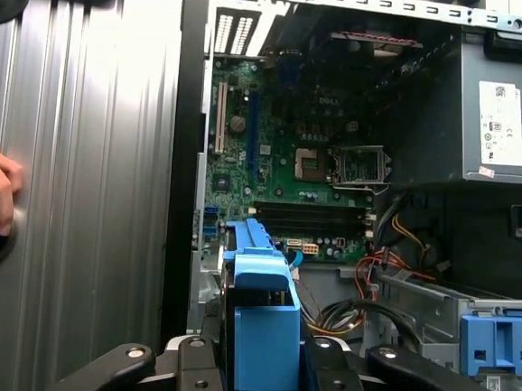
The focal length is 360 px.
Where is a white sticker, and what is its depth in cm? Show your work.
Position in the image: (500, 110)
Opposite edges: (500, 83), (500, 164)
Size in the image = 164 - 83 = 81 px
Actual size ≈ 7.7 cm
Depth = focal length * actual size / size in the image = 360 * 7.7 / 81 = 34.2 cm
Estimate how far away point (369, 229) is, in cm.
43.2
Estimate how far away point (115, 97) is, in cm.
44.5
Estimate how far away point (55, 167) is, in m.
0.43
